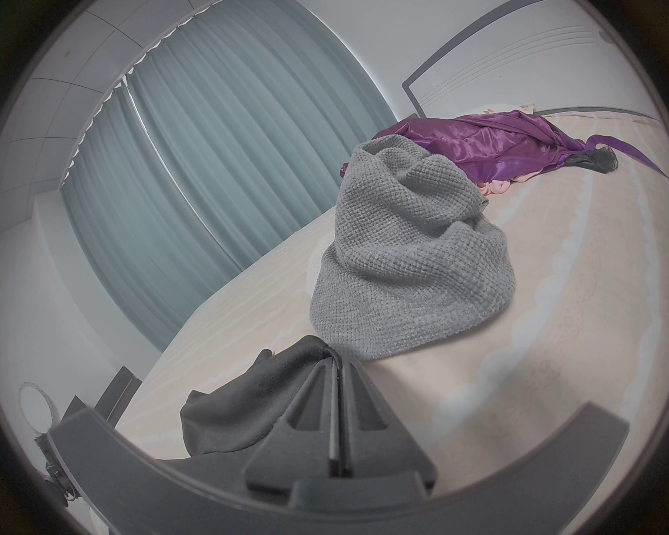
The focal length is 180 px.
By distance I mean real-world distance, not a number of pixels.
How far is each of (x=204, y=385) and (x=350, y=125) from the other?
1.599 metres

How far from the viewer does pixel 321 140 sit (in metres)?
1.154

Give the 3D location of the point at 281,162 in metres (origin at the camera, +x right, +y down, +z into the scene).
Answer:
(-0.379, -0.756, 1.165)

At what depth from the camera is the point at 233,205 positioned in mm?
1212

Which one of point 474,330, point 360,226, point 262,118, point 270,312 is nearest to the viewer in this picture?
point 474,330

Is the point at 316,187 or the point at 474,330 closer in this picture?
the point at 474,330

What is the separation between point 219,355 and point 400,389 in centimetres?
29.3

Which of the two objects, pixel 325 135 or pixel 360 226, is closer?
pixel 360 226

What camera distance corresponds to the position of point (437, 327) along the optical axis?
79mm

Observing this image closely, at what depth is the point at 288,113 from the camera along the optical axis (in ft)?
3.398

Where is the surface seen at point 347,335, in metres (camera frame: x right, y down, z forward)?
(0.009, 0.047, 0.120)

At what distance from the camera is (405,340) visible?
89 mm

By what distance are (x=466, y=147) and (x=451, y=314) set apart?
0.766 ft

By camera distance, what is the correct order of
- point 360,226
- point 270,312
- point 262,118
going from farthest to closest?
point 262,118, point 270,312, point 360,226

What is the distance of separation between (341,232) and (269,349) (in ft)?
0.520

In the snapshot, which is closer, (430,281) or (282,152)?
(430,281)

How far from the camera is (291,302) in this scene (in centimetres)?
26.3

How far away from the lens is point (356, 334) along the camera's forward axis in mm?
116

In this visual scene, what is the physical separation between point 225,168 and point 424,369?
1.537 metres

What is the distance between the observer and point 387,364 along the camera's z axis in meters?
0.105

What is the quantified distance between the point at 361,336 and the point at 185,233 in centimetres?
169.0

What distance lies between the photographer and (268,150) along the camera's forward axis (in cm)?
111.6

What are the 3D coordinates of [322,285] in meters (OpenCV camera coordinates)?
(-0.011, 0.016, 0.161)
